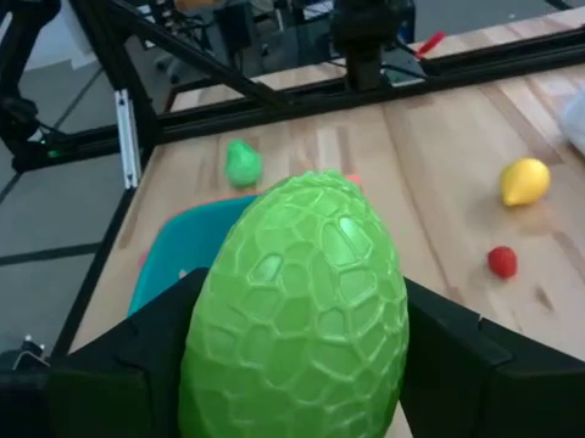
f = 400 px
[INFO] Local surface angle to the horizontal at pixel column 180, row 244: 83°
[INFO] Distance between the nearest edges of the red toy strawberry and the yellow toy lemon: 63 mm
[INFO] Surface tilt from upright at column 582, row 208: 90°
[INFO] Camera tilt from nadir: 46°
